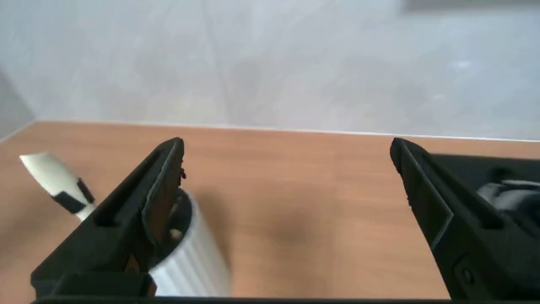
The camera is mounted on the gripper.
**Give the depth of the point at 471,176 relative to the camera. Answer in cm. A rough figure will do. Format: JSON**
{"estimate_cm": 61}

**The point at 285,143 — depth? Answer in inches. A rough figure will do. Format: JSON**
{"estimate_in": 31}

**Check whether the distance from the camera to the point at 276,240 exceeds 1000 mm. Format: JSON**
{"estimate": false}

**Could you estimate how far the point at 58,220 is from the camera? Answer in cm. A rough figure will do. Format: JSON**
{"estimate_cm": 68}

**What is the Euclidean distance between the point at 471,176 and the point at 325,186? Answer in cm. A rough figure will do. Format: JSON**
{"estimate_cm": 32}

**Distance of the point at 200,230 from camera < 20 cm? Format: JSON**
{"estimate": false}

